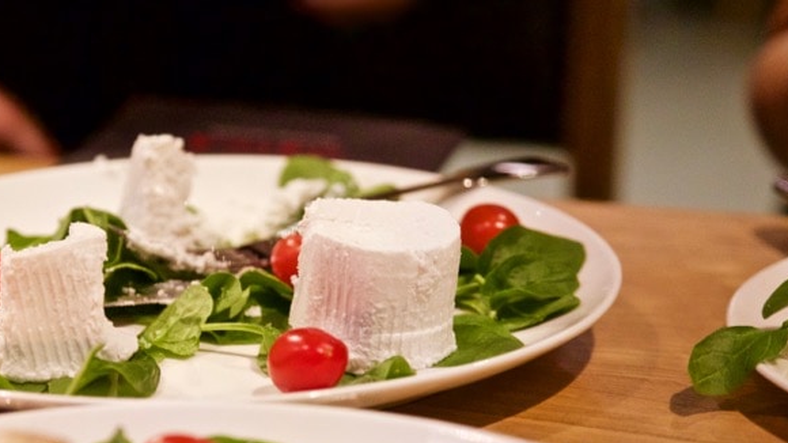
Input: width of the ricotta cheese block near column 379, row 279?
Output: approx. 6.2 centimeters
Input: Looking at this photo, is the metal cutlery near column 446, row 180 or the ricotta cheese block near column 379, row 279 farther from where the picture was taken?
Output: the metal cutlery
